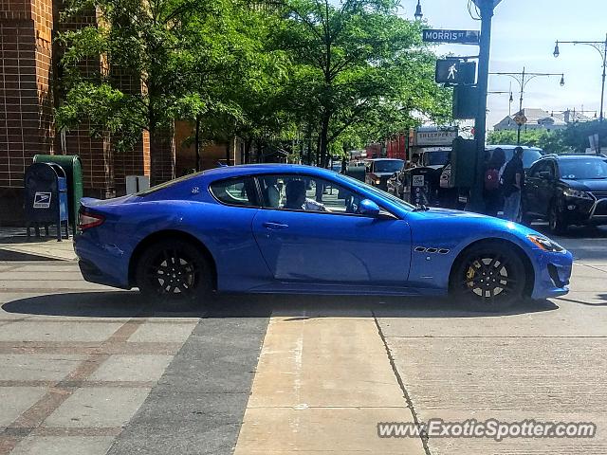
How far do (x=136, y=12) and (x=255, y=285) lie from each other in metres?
8.13

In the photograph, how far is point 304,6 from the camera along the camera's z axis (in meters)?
17.1

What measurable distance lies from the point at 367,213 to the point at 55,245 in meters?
6.96

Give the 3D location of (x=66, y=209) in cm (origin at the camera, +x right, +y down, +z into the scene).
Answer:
(-441, -34, 1186)

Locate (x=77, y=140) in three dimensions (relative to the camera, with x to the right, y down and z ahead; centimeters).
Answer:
(-586, -225, 1648)

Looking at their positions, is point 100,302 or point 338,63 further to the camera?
point 338,63

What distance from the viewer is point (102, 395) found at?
171 inches

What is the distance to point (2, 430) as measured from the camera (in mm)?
3770

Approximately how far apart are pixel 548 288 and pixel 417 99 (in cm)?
1121

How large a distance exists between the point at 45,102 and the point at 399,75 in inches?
344

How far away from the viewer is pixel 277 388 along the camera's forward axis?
446 centimetres

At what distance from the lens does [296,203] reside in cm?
668

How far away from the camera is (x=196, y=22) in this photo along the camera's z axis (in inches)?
506

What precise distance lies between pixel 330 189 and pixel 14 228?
29.9 ft

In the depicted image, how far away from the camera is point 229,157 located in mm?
30875

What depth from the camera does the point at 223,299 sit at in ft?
23.9

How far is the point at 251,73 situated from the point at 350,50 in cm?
570

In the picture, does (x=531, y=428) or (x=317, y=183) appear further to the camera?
(x=317, y=183)

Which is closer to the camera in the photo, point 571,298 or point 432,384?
point 432,384

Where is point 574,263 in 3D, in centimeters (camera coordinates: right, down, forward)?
(423, 56, 993)

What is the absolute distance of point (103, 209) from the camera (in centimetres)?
672

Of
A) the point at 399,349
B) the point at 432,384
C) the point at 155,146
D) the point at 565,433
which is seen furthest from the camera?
the point at 155,146

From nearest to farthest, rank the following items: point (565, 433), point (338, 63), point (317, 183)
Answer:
1. point (565, 433)
2. point (317, 183)
3. point (338, 63)
